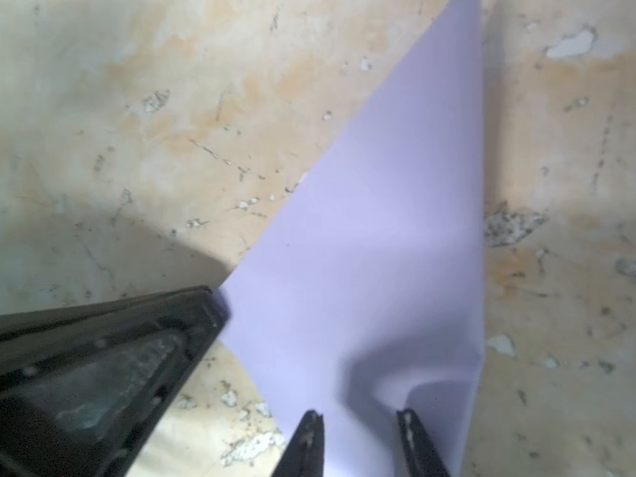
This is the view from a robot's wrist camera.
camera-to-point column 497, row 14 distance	83 millimeters
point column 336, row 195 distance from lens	106 millimeters
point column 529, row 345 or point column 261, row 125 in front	Point column 529, row 345
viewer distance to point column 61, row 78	167 millimeters
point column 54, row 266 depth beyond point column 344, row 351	71 millimeters
